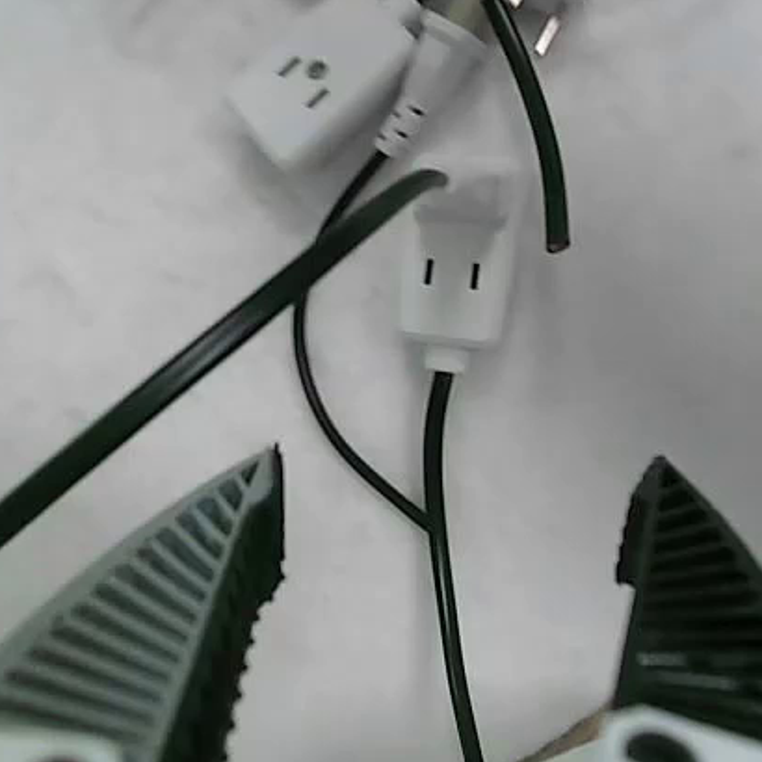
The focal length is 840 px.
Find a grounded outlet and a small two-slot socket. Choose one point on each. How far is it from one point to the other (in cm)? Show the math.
Grounded outlet: at (322, 73), depth ~ 22.6 cm
Small two-slot socket: at (459, 259), depth ~ 23.0 cm
Offset in the image plane ~ 6.2 cm
Depth offset = 23.0 - 22.6 = 0.4 cm
Total distance = sqrt(offset in the image plane**2 + depth offset**2) = sqrt(6.2**2 + 0.4**2) = 6.2 cm
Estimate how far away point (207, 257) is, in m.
0.251
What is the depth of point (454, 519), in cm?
23.1
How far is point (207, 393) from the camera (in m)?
0.250
